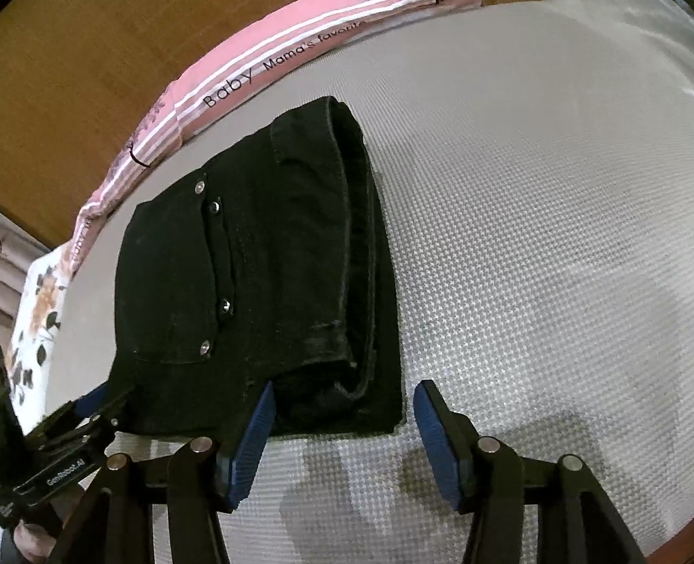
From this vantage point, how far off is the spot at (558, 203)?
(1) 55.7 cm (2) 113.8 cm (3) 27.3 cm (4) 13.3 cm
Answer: (4) 13.3 cm
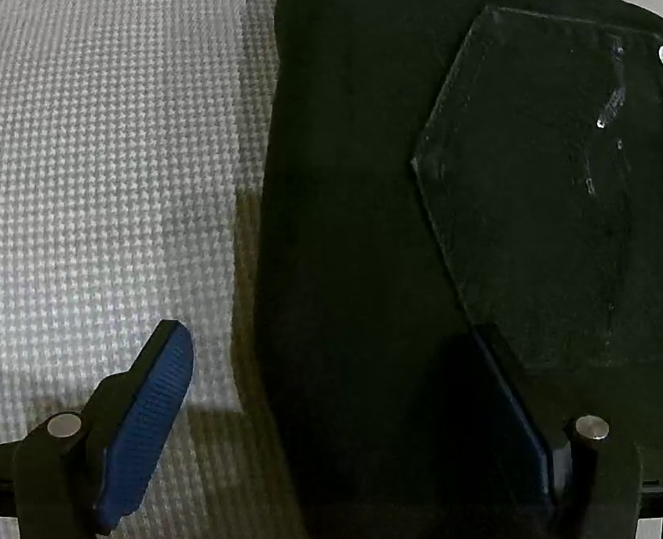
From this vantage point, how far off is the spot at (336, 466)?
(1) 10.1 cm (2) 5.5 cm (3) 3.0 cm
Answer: (1) 10.1 cm
